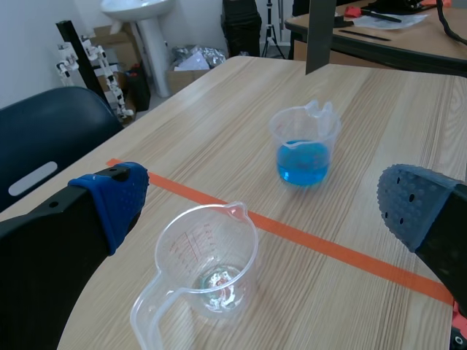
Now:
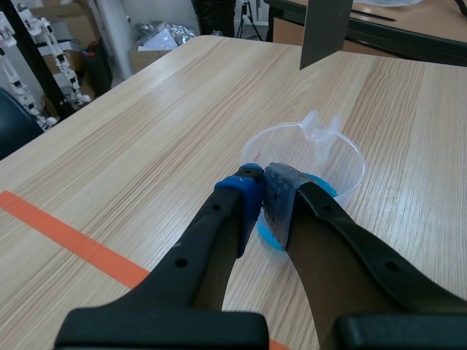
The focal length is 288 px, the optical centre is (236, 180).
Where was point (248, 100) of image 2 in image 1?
[273, 101]
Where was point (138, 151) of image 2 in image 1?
[197, 134]
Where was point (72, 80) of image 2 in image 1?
[119, 97]
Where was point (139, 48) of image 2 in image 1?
[175, 68]
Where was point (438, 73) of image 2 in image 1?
[418, 79]
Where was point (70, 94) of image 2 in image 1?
[116, 109]
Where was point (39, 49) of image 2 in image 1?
[95, 71]
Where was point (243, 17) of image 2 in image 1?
[267, 39]
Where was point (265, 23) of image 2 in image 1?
[288, 44]
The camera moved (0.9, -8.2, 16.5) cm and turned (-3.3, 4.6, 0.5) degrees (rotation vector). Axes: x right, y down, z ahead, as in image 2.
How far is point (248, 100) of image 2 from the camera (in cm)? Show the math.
Same point in image 1: (273, 101)
Lens distortion: small
Without the rotation = (273, 101) rotated by (3.3, -4.6, -0.5) degrees = (249, 83)
Shift in y = 83 − 100 = -17 px
Pixels from centre = 83 − 180 = -97 px
Depth = (focal length × move down − pixels from centre × move ahead) / shift = (288 × (-8.2) − (-97) × 16.5) / (-17) = (-2361.6 − (-1600.5)) / (-17) = -761.1 / (-17) = 44.8 cm
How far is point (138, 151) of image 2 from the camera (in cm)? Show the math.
Same point in image 1: (197, 134)
Lens distortion: small
Without the rotation = (197, 134) rotated by (3.3, -4.6, -0.5) degrees = (172, 116)
Shift in y = 116 − 151 = -35 px
Pixels from centre = 116 − 180 = -64 px
Depth = (focal length × move down − pixels from centre × move ahead) / shift = (288 × (-8.2) − (-64) × 16.5) / (-35) = (-2361.6 − (-1056)) / (-35) = -1305.6 / (-35) = 37.3 cm
